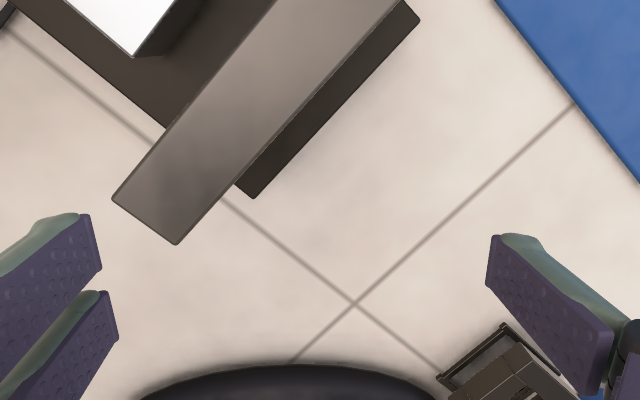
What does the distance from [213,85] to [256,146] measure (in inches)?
1.14

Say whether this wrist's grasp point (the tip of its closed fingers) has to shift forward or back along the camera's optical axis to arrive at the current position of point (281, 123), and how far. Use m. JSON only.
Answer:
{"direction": "forward", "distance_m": 0.038}

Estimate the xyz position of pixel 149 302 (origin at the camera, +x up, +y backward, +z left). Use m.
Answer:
(-0.095, -0.384, 0.159)

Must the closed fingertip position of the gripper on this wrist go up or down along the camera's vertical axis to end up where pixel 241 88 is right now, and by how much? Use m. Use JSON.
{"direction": "up", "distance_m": 0.066}

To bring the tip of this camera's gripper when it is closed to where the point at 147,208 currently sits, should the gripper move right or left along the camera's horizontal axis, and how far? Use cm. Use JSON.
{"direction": "left", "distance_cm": 6.9}

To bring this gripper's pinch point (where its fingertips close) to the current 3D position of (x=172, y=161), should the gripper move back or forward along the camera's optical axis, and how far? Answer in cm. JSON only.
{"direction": "forward", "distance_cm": 4.1}

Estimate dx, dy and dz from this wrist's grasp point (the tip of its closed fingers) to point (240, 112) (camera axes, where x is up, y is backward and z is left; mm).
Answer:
(57, -36, 26)

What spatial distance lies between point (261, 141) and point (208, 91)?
0.093ft

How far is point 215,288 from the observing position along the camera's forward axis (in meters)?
0.383

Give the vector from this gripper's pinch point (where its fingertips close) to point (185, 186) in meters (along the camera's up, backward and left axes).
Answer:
(0.027, -0.045, 0.051)

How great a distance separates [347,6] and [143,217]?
0.121 metres

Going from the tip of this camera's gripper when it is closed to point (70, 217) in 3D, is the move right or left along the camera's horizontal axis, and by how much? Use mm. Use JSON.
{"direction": "left", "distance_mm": 63}

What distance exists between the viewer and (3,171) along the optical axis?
33.3 cm

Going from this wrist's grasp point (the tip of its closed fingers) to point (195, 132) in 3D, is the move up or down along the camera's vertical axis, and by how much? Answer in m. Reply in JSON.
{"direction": "up", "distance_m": 0.049}

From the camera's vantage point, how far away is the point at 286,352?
414 millimetres

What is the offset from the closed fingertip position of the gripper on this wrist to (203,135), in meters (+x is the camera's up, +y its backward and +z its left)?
(0.048, -0.038, 0.042)

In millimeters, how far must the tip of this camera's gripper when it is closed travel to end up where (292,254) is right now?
247

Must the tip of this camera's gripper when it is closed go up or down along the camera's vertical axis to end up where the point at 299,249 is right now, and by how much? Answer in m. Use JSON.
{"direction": "down", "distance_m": 0.023}

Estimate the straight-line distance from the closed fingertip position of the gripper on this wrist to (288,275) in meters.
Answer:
0.258

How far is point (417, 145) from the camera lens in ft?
1.137
